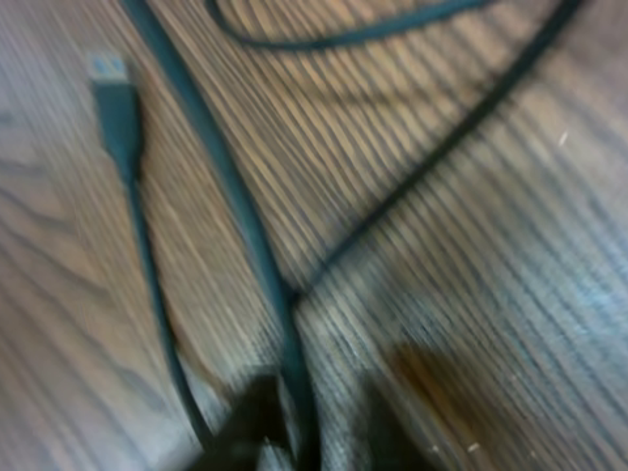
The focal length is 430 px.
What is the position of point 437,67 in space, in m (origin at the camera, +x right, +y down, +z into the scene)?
(0.038, -0.051, 0.128)

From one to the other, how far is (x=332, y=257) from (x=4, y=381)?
5.87 inches

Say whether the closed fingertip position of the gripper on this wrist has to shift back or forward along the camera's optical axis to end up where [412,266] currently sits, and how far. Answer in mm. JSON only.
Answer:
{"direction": "forward", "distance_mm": 31}

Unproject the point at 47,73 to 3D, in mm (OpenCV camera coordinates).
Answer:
(-114, -69, 182)

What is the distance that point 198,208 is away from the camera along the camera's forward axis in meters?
0.15

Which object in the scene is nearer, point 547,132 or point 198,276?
point 547,132

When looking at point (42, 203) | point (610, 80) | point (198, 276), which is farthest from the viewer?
point (42, 203)

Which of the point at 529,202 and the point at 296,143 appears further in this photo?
the point at 296,143

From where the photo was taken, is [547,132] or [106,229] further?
[106,229]

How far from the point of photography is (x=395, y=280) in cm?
12.7

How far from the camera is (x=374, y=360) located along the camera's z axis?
0.13 metres

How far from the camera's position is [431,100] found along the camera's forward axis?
12.8 centimetres

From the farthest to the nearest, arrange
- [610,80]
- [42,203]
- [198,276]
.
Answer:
[42,203]
[198,276]
[610,80]

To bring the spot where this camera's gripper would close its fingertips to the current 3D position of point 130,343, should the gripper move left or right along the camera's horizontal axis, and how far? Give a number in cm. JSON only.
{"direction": "left", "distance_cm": 6.9}

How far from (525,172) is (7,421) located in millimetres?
213

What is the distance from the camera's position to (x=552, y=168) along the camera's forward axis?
0.379ft

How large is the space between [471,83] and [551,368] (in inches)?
3.29

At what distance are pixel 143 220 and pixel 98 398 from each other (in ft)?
0.23

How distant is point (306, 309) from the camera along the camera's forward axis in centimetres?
13.5

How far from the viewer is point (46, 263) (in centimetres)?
17.3

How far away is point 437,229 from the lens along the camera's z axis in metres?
0.12

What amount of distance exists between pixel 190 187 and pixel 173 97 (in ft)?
0.12

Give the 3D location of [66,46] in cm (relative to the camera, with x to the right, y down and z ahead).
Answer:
(-10.5, -8.0, 18.0)

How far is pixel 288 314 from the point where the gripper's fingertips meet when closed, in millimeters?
44

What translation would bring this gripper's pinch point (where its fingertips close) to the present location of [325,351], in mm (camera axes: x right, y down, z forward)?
(2, 2, 37)

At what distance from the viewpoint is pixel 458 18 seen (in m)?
0.13

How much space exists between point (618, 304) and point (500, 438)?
0.05 meters
